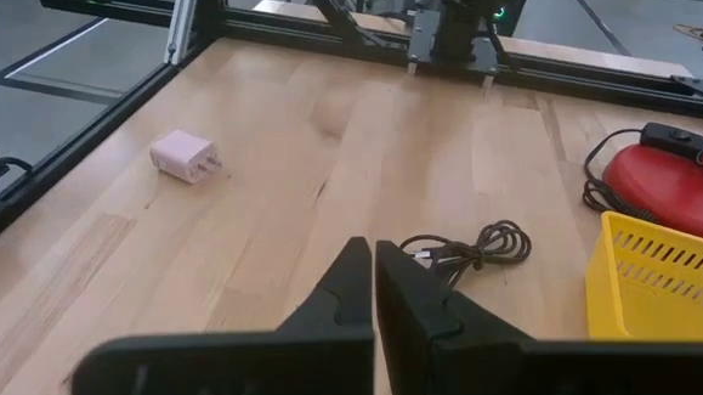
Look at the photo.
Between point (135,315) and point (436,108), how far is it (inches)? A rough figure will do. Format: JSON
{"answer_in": 16}
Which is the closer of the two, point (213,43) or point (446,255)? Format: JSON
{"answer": "point (446,255)"}
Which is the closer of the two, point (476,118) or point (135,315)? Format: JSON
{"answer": "point (135,315)"}
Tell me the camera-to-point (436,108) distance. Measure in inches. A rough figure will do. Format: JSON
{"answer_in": 20}
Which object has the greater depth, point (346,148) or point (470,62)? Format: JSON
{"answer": "point (470,62)"}
